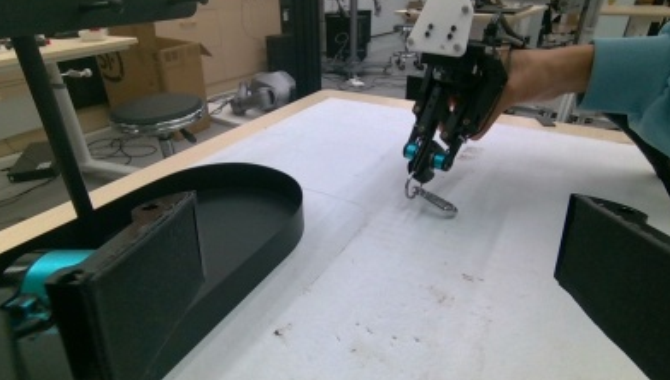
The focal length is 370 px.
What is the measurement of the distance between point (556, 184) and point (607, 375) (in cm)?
24.5

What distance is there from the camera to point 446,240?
0.322 meters

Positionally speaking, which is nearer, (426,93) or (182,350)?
(182,350)

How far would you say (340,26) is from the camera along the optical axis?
11.873ft

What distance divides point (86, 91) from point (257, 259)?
2516 millimetres

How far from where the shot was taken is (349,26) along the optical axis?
358.2cm

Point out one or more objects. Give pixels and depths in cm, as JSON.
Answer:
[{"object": "clip", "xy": [433, 195], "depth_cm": 36.3}]

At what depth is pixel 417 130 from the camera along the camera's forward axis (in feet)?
1.176

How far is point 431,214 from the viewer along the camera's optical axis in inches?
14.08

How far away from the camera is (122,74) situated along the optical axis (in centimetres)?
212.9

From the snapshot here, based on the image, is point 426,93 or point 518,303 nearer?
point 518,303

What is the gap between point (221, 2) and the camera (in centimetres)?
284.6

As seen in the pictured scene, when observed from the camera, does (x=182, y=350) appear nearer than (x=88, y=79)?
Yes

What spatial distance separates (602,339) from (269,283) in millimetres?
226

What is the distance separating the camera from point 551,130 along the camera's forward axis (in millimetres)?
558

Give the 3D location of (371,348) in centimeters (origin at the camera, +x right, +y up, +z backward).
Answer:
(2.3, -9.8, -23.0)

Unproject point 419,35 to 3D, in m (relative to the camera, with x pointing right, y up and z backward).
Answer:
(0.074, 0.135, -0.320)

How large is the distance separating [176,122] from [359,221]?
3.566ft
